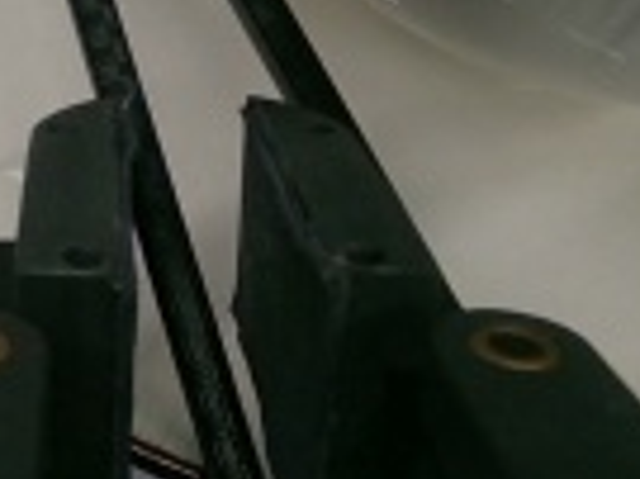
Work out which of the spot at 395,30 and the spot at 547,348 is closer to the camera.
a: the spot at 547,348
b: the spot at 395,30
a: the spot at 547,348

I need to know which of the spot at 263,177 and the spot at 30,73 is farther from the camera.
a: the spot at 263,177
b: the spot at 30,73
b: the spot at 30,73

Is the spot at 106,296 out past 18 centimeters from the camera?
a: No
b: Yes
a: No

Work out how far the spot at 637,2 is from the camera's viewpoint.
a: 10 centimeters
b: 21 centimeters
a: 10 centimeters

